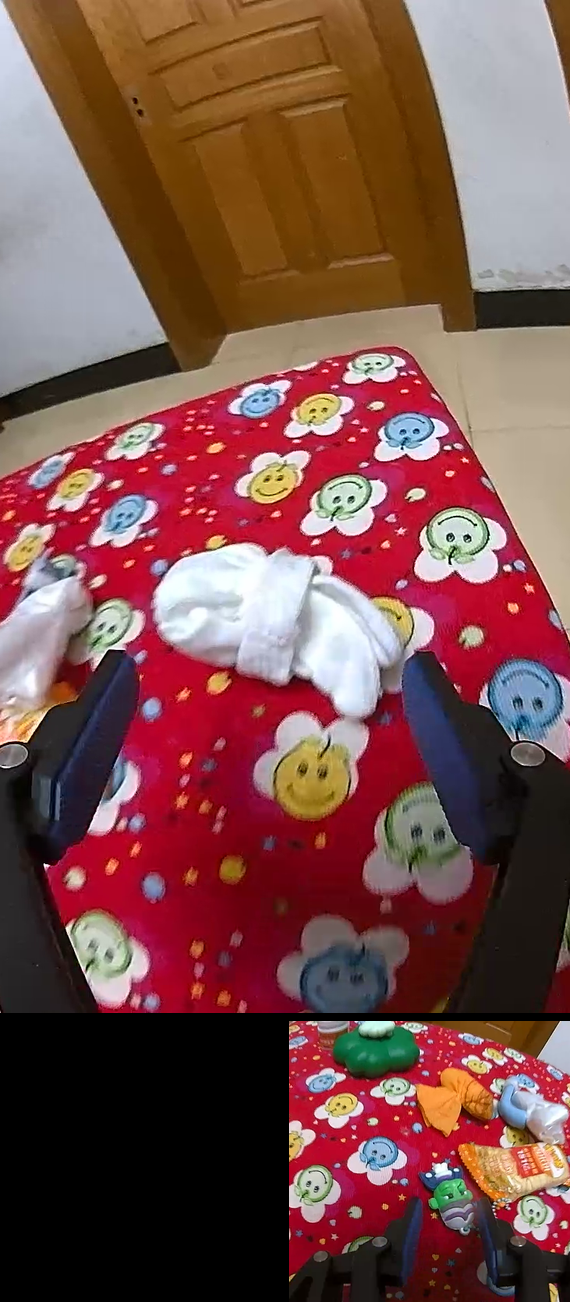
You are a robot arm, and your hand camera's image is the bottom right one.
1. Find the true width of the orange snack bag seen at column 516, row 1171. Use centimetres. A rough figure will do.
4 cm
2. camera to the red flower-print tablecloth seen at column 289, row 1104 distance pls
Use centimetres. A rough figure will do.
13 cm
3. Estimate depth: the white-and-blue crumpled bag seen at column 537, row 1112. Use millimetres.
156 mm
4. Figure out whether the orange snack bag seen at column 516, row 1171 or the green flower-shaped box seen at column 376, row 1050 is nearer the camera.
the orange snack bag
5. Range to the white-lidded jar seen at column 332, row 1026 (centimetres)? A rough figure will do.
16 cm
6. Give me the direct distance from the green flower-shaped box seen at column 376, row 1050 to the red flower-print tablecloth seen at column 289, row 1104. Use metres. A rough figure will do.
0.10 m
